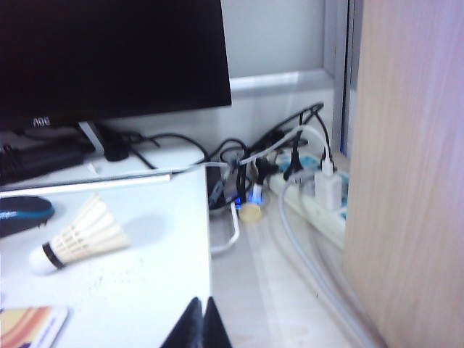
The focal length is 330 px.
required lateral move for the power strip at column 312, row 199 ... right
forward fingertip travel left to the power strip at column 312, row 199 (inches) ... 12
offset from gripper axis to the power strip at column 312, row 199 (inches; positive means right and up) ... [4, -7]
